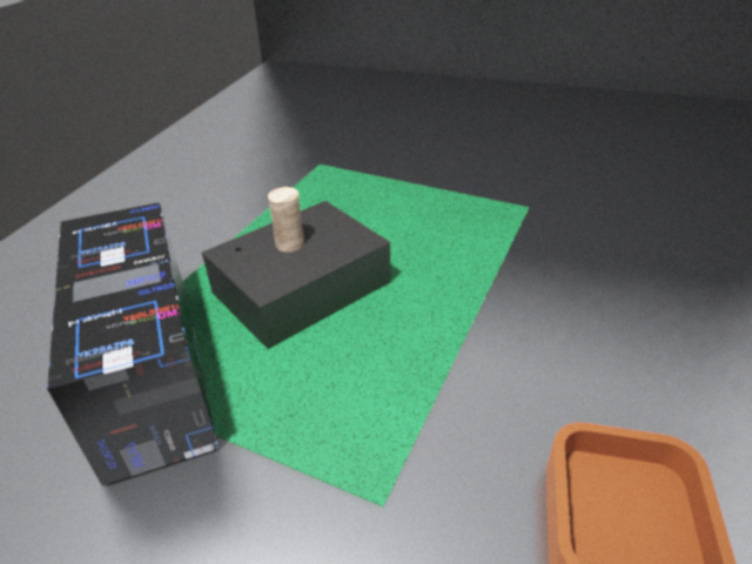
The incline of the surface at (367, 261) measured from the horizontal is 89°.
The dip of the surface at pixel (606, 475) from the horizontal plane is 0°.
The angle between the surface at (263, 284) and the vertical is 90°.
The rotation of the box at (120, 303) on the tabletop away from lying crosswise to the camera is 68°.
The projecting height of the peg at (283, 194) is 0.04 meters.
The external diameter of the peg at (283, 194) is 0.02 meters.
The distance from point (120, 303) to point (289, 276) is 0.13 meters.
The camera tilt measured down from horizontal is 38°.
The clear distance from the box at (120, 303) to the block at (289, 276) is 0.02 meters.
